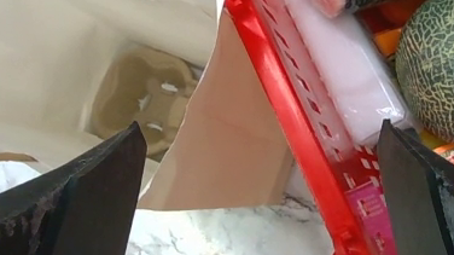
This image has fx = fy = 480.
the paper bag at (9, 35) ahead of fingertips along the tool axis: 18.3 cm.
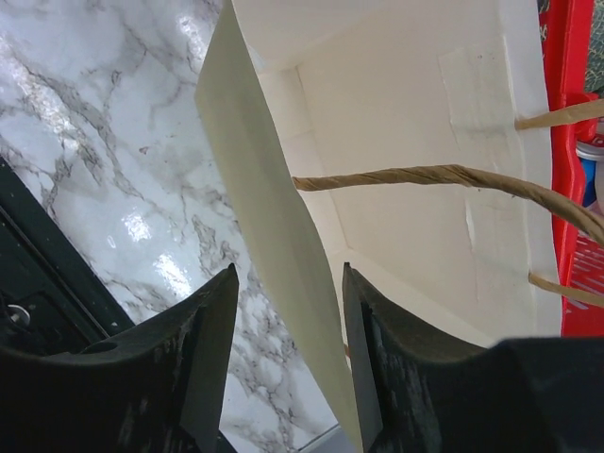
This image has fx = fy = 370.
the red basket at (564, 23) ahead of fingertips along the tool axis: 11.8 cm.
